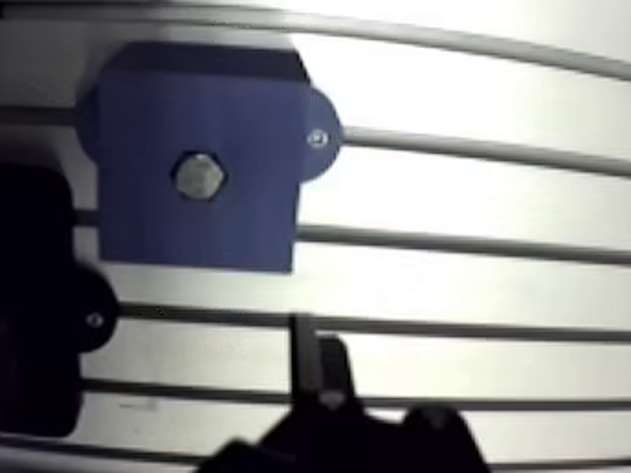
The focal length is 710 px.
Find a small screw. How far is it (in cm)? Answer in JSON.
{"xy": [197, 171], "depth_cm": 24.7}
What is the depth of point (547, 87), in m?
0.31
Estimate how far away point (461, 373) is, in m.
0.38
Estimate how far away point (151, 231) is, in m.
0.26
